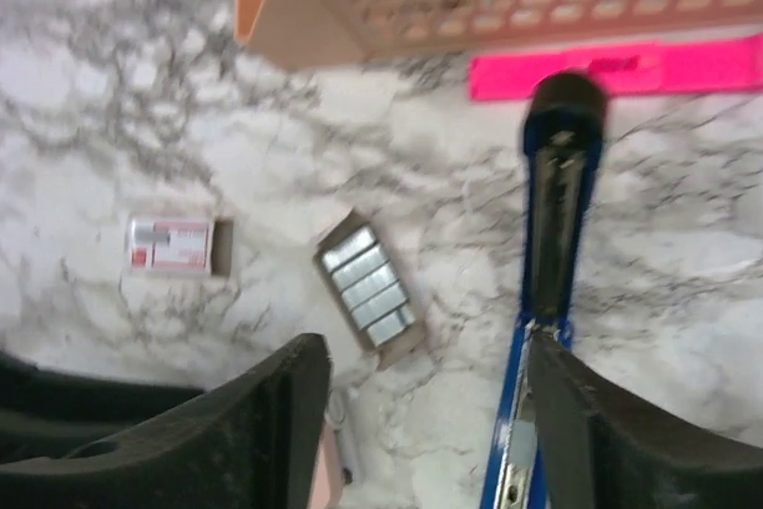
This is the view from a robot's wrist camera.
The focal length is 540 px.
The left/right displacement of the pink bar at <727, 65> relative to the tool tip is 5.8 inches to the right.
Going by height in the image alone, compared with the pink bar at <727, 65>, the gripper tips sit lower.
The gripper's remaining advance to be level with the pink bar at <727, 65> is 6.9 inches.
